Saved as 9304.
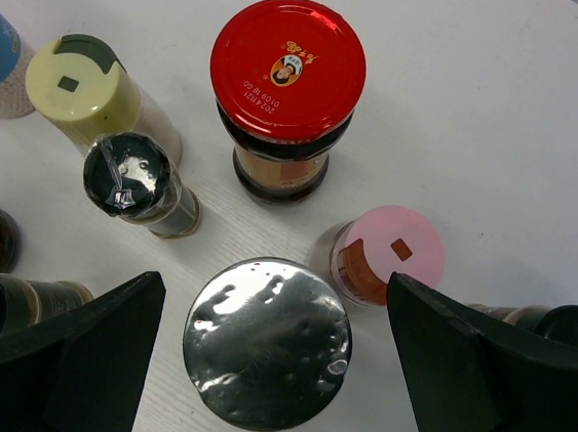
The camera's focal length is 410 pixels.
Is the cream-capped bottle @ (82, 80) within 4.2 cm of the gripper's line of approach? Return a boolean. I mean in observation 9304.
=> False
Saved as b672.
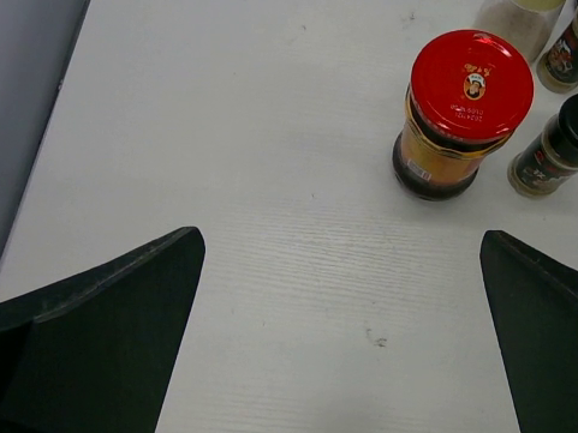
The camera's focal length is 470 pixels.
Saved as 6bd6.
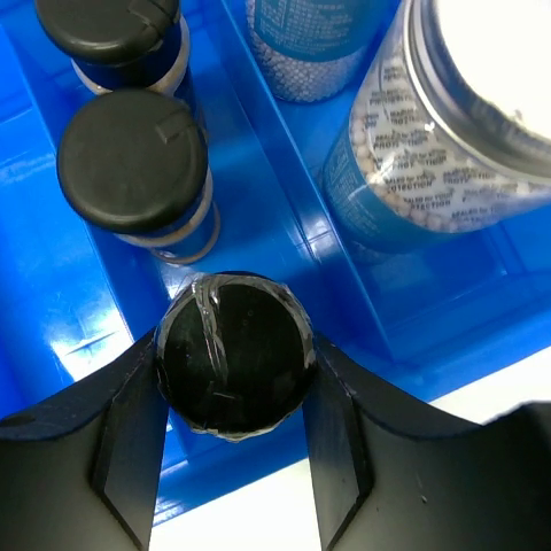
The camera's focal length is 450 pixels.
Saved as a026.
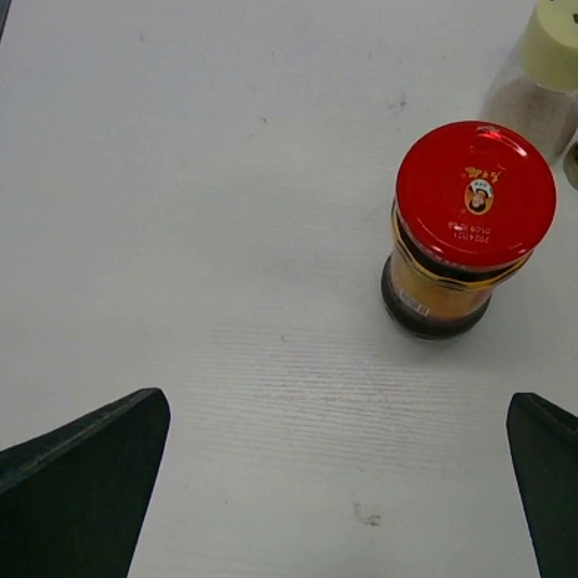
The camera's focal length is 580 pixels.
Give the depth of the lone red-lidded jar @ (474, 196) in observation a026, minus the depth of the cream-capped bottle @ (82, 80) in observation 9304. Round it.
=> 3 cm
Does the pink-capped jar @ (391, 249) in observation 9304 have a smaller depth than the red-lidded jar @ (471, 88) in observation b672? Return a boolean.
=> True
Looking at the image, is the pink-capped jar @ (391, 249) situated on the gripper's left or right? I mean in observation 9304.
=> Right
